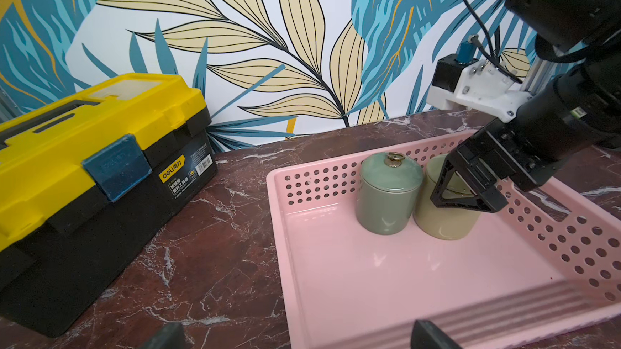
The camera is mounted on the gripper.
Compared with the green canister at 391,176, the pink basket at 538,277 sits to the right in the photo.
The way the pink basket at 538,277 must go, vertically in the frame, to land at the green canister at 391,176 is up.
